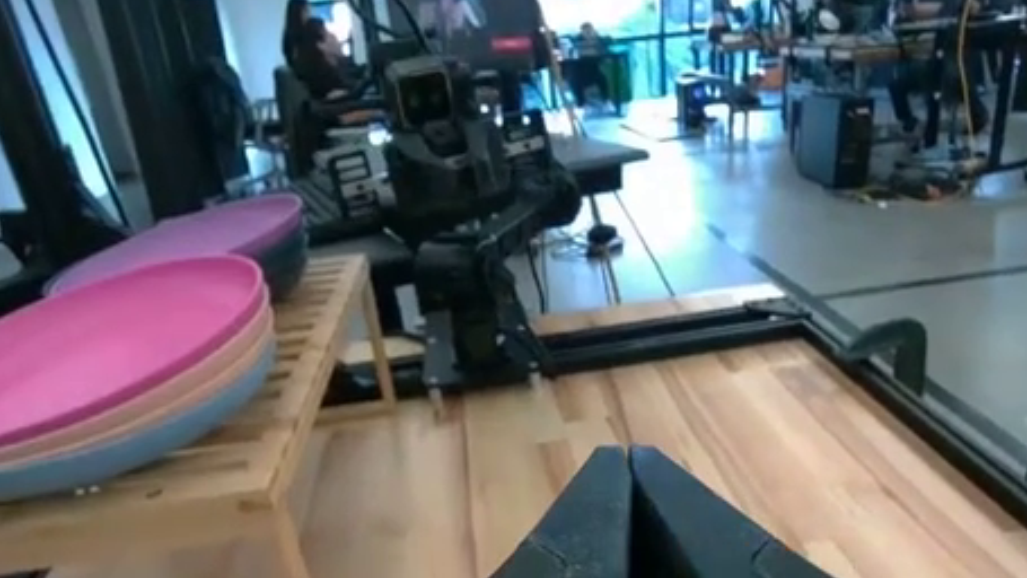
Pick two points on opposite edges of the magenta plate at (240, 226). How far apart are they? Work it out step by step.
Real span ≈ 16.7 cm
Opposite edges: (83, 260), (300, 216)
Span in the image = √((300 - 83)² + (260 - 216)²) = 221 px
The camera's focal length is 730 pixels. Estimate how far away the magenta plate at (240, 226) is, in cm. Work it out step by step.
Depth = focal length × real span / span in the image = 730 × 16.7 / 221 = 55.2 cm
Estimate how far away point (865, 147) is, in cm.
449.4
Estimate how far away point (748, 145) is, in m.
5.643
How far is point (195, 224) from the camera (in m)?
0.610
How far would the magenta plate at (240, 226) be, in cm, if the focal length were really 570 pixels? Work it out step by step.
Depth = focal length × real span / span in the image = 570 × 16.7 / 221 = 43.1 cm
